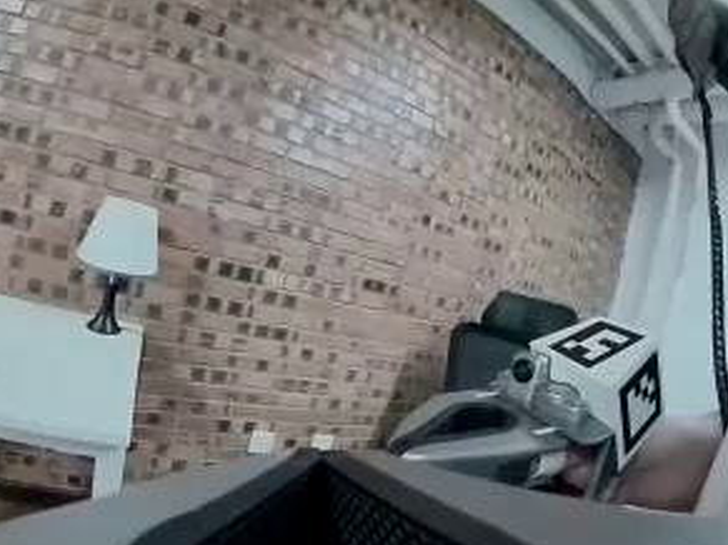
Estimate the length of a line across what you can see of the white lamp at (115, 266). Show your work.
Real size ≈ 16.1 cm
Edges: (91, 266), (156, 266)
Size in the image = 156 - 91 = 65 px
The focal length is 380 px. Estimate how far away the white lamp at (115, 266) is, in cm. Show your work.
Distance from the camera = focal length * real size / size in the image = 380 * 16.1 / 65 = 94.1 cm
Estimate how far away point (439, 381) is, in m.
1.582
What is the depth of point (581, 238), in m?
1.839
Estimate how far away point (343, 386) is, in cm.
139.6
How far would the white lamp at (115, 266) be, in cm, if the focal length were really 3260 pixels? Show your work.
Distance from the camera = focal length * real size / size in the image = 3260 * 16.1 / 65 = 807.5 cm
